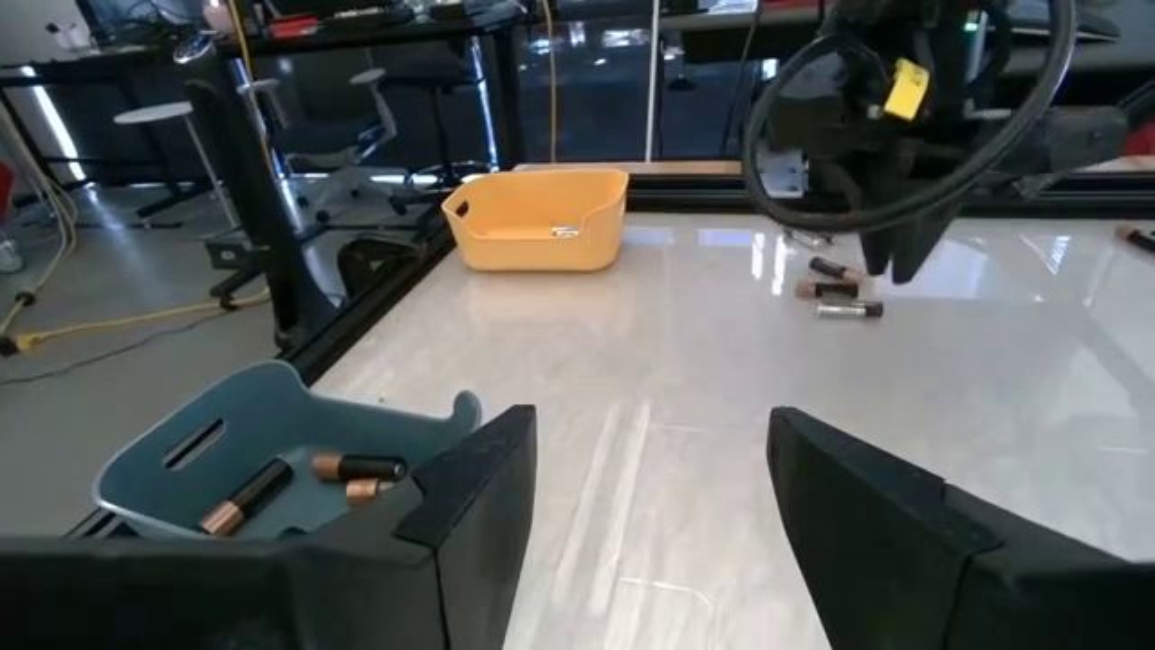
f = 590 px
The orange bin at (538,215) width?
My estimate is 14.5 cm.
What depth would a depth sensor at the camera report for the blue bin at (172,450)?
About 27.6 cm from the camera.
